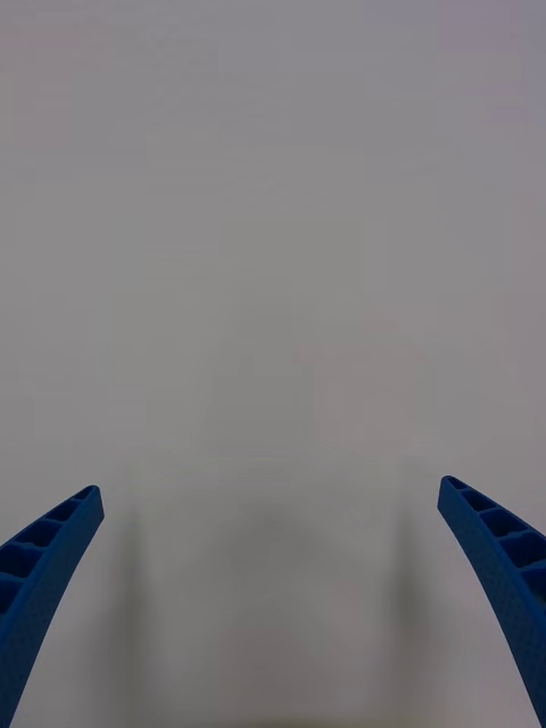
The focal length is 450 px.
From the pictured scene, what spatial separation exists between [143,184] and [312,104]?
0.292 feet

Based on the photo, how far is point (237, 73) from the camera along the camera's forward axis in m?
0.21

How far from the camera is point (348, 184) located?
209 mm

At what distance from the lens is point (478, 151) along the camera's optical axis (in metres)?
0.21

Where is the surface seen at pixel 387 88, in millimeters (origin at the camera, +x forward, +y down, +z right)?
(214, -134, 56)

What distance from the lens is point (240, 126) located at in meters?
0.21

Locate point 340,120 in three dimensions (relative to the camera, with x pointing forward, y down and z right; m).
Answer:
(0.211, -0.117, 0.033)

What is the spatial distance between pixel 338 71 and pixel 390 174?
5.8 centimetres

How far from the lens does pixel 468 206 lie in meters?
0.21

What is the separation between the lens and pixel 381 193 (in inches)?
8.24

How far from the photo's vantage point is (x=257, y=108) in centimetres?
21.0

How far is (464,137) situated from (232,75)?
0.12 m

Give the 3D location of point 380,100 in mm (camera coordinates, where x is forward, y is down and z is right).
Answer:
(213, -127, 53)

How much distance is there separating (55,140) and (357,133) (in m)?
0.14

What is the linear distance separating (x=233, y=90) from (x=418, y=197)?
10.1 cm

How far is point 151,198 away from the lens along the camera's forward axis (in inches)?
8.30

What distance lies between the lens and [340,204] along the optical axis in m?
0.21
